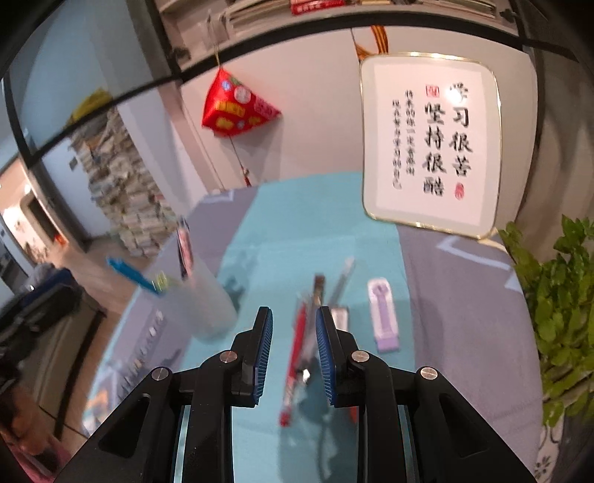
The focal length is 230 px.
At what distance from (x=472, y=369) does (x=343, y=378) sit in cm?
17.2

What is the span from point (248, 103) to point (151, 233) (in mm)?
1058

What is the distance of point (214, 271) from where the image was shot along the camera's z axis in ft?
1.068

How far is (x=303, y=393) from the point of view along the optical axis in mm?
180

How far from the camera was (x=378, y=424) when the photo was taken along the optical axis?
45 millimetres

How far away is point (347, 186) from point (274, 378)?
0.325 meters

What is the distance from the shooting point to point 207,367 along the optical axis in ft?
0.229

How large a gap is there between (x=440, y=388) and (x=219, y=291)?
8.82 inches

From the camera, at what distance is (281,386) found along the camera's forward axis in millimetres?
189

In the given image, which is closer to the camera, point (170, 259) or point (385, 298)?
point (385, 298)

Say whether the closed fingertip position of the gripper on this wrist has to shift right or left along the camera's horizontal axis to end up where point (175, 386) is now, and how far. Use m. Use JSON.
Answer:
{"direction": "left", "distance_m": 0.044}

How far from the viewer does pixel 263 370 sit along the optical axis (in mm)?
82

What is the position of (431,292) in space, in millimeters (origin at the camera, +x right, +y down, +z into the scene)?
(146, 41, 211)

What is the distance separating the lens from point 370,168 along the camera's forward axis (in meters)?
0.285

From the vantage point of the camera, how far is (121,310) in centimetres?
111.6

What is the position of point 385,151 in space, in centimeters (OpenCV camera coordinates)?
(11.9, -13.6, 26.4)

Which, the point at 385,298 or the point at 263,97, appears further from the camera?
the point at 263,97

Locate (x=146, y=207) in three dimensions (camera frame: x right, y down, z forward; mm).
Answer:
(-788, -248, 1007)

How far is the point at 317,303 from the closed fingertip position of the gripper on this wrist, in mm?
115

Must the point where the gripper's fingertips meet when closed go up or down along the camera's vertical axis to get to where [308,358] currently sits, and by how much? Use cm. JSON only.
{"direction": "down", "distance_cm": 6.1}

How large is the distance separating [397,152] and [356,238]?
0.128m

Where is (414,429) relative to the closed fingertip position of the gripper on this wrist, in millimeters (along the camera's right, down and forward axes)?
(37, 19, -80)

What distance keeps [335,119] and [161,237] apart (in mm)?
1120

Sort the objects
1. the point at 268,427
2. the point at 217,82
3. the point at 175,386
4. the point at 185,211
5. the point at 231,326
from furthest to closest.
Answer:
1. the point at 185,211
2. the point at 217,82
3. the point at 231,326
4. the point at 268,427
5. the point at 175,386

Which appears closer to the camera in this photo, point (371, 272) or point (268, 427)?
point (268, 427)

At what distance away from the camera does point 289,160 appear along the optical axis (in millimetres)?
638

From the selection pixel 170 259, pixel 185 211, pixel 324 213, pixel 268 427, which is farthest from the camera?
pixel 185 211
